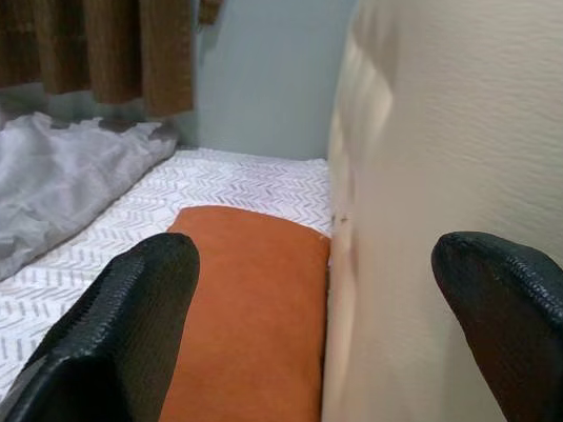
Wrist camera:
Along the optical axis, what's the offset from pixel x=168, y=367 to the pillow near x=249, y=304? Use a full sentence.
Answer:
The depth of the pillow near x=249, y=304 exceeds that of pixel x=168, y=367 by 32.6 cm.
the camera and pixel x=293, y=317 more than 60 cm apart?
Answer:
no
What's farther from the viewpoint: pixel x=542, y=285 or pixel x=63, y=163? Use a full sentence.
Answer:
When pixel x=542, y=285 and pixel x=63, y=163 are compared by camera distance, the farther is pixel x=63, y=163.
